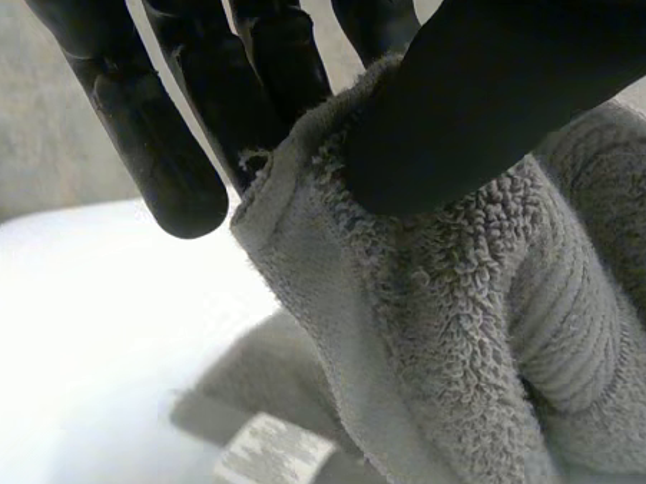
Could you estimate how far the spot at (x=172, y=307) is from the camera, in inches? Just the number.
18.2
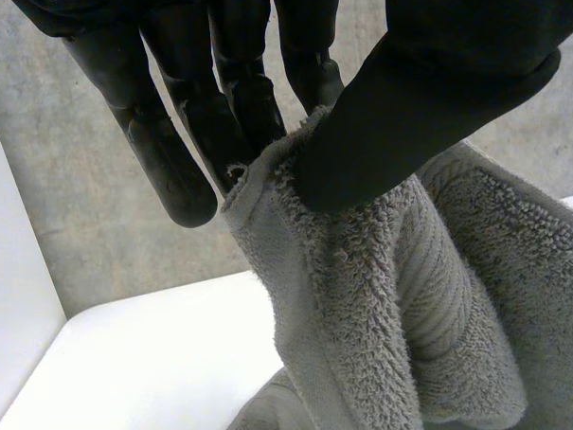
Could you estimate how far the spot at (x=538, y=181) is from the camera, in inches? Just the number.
30.1
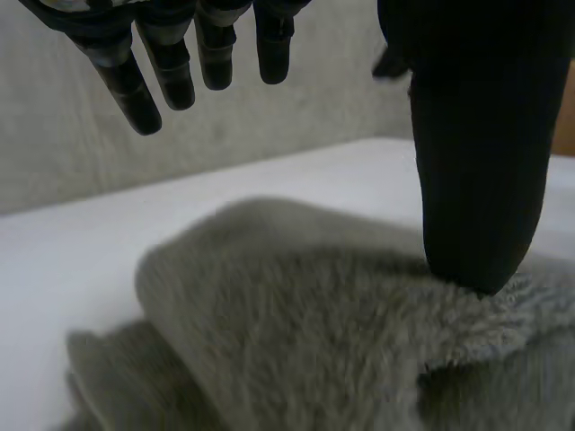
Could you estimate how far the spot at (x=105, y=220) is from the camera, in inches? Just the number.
18.6
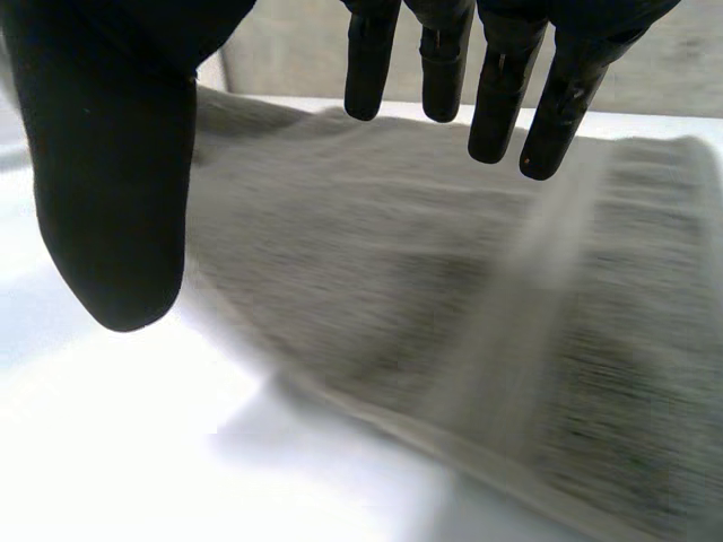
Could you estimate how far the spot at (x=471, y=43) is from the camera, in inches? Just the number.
24.5
